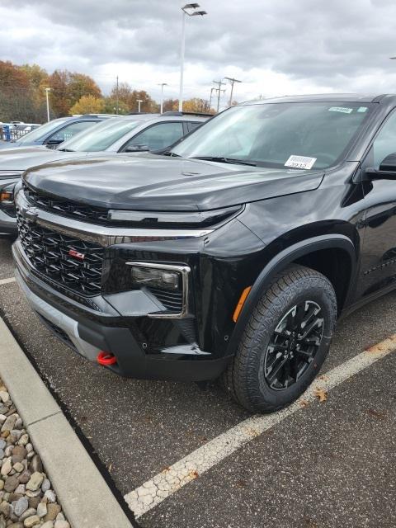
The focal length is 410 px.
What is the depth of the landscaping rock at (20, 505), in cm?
179.6
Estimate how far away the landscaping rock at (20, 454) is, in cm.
206.6
